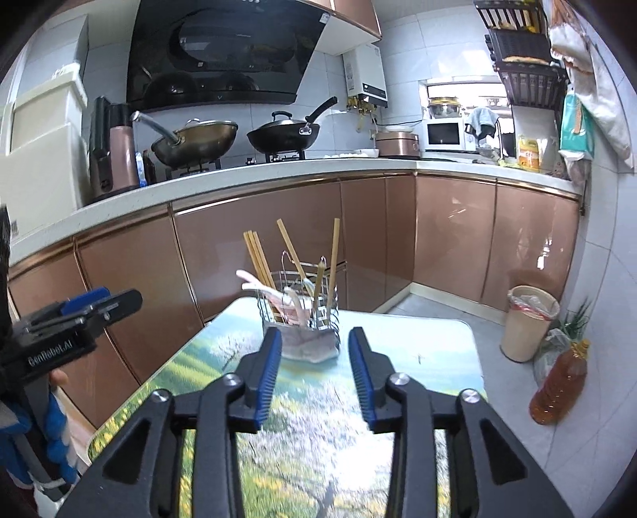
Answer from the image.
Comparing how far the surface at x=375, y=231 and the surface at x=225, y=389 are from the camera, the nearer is the surface at x=225, y=389.
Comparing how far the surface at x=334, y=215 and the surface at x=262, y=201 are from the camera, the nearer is the surface at x=262, y=201.
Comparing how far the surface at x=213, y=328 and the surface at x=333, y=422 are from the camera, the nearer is the surface at x=333, y=422.
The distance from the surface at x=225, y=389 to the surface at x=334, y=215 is 78.5cm.
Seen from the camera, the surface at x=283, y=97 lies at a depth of 104.8cm.
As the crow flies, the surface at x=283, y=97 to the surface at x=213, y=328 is 116.5cm.
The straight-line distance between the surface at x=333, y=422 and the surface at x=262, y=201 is 54.5cm.
